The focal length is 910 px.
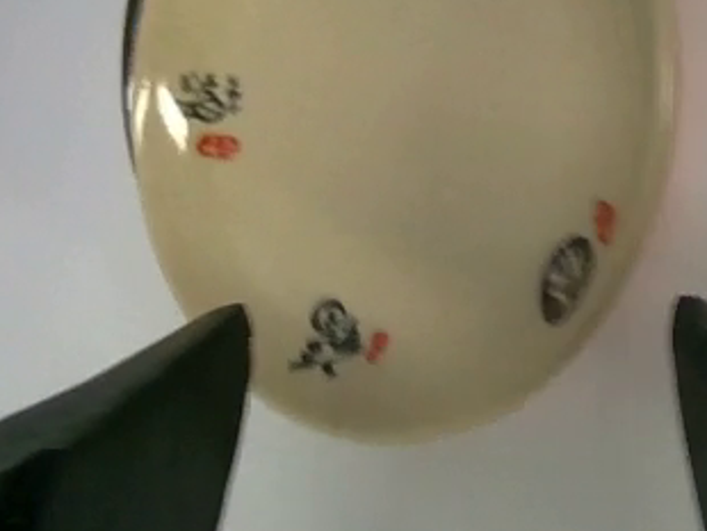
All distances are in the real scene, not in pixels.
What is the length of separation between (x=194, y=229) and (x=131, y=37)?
5.2cm

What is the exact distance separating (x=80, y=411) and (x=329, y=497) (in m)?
0.162

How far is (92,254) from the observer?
0.298m

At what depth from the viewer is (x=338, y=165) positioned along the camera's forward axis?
0.230 meters

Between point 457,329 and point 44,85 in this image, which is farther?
point 44,85

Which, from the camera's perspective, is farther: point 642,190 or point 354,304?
point 354,304

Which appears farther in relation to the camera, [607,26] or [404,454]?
[404,454]

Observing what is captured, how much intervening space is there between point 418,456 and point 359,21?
0.370 ft

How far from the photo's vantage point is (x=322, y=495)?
25.8 cm

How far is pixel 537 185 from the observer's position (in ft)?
0.662

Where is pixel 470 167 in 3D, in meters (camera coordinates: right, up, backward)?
(0.028, 0.023, -0.213)

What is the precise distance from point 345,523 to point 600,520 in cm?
7.4

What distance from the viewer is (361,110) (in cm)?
22.6

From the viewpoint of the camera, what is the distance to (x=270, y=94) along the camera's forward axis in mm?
236

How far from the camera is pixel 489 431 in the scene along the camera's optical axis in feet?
0.748

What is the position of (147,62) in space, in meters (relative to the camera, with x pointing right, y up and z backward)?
(-0.052, 0.052, -0.238)

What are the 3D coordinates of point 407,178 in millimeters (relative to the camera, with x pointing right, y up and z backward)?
(13, 21, -221)

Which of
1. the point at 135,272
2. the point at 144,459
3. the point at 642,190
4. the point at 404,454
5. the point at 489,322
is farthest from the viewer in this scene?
the point at 135,272

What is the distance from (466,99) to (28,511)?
0.152 meters

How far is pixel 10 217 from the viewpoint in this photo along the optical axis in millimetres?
318

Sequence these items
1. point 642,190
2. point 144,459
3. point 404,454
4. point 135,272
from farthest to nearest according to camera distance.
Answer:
point 135,272 > point 404,454 > point 642,190 > point 144,459

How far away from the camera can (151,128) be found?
0.242 meters

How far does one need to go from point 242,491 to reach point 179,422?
0.523 ft
